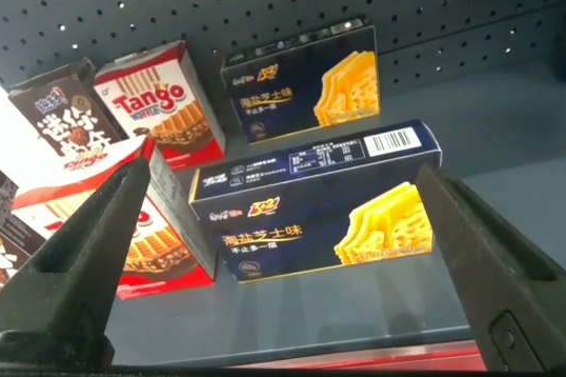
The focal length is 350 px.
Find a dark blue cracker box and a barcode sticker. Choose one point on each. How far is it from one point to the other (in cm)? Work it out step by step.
Dark blue cracker box: at (308, 207), depth ≈ 23.0 cm
Barcode sticker: at (397, 140), depth ≈ 21.4 cm
Gap in the image plane ≈ 6.7 cm
Depth gap = 23.0 - 21.4 = 1.6 cm
Total distance = √(gap in the image plane² + depth gap²) = √(6.7² + 1.6²) = 6.9 cm
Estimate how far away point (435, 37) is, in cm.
37.9
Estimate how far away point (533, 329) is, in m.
0.070
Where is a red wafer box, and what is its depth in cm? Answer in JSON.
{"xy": [169, 264], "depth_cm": 27.8}
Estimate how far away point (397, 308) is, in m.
0.247
